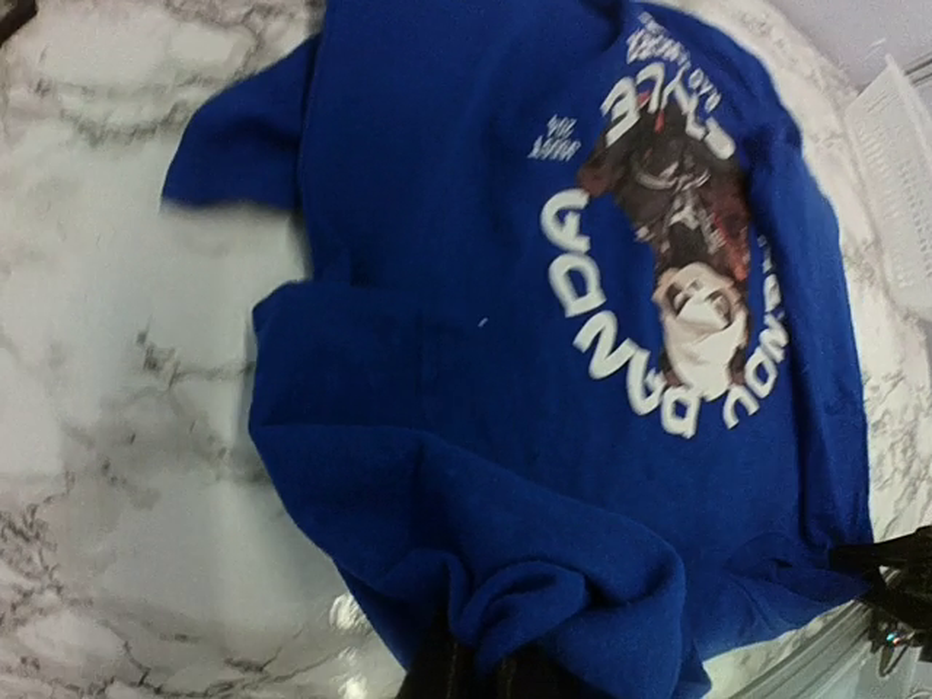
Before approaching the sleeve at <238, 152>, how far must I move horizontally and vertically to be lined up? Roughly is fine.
left 96 mm, then up 92 mm

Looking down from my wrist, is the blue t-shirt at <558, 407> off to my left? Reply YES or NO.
NO

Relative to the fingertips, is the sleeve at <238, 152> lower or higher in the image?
higher

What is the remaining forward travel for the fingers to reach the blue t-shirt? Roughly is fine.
114 mm

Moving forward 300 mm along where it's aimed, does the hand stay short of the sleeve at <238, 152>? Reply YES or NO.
NO

